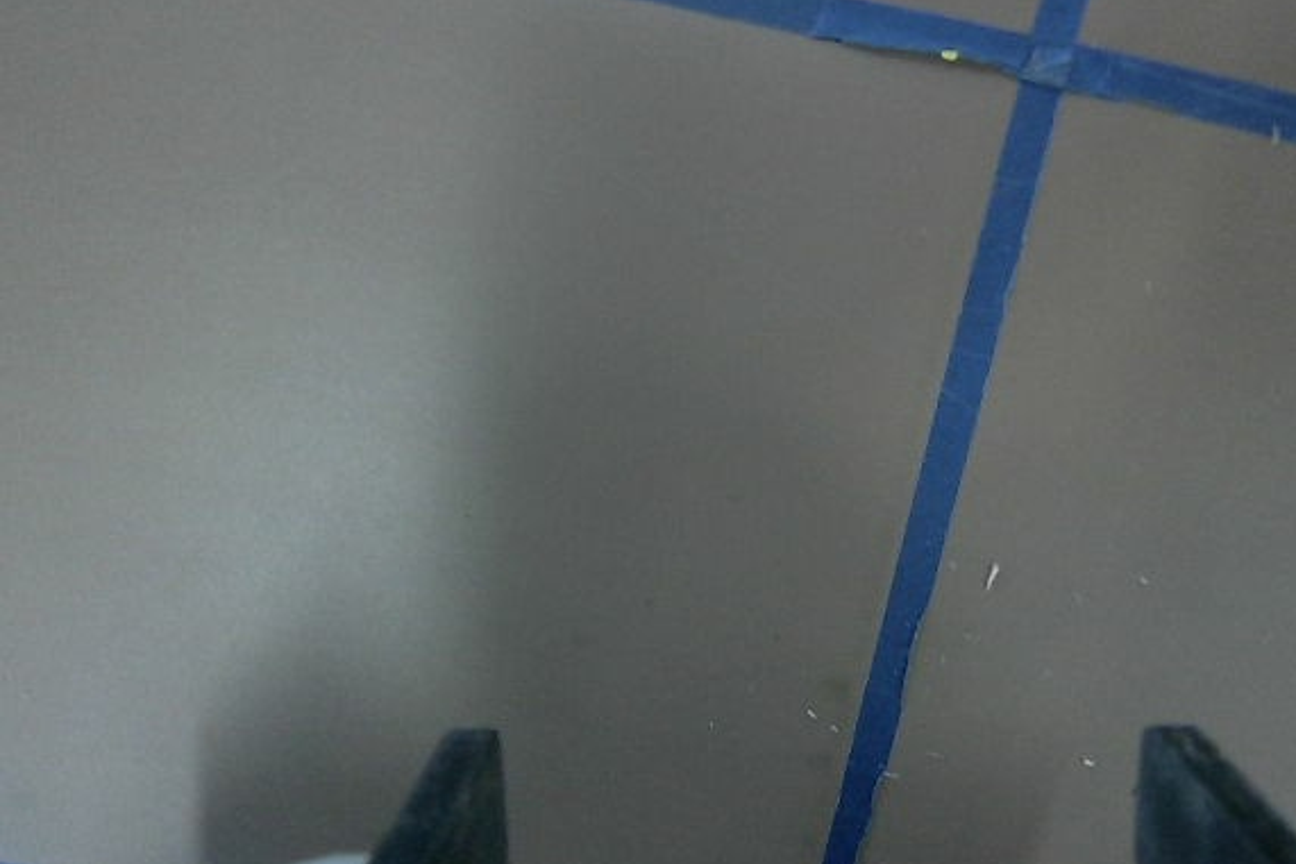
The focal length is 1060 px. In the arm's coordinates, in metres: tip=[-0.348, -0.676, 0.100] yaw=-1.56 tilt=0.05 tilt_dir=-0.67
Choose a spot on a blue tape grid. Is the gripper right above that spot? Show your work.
Blue tape grid: at (1047, 60)
Spot straight below the gripper: (790, 578)
Error right in the image ≈ 0.057 m
Error up in the image ≈ 0.114 m
Image right, in the arm's axes = (cos(yaw), sin(yaw)) = (cos(-1.56), sin(-1.56)) = (0.011, -1.000)
Image up, in the arm's axes = (-sin(yaw), cos(yaw)) = (1.000, 0.011)
Move = error right × image right + error up × image up = 0.057 × (0.011, -1.000) + 0.114 × (1.000, 0.011) = (0.115, -0.056) m
Target = tip + move = (-0.348, -0.676) + (0.115, -0.056) = (-0.233, -0.732) m
Length of the move = √(0.115² + (-0.056)²) = 0.128 m
Lined up (within 0.02 m)? 0.128 ≥ 0.02, so no
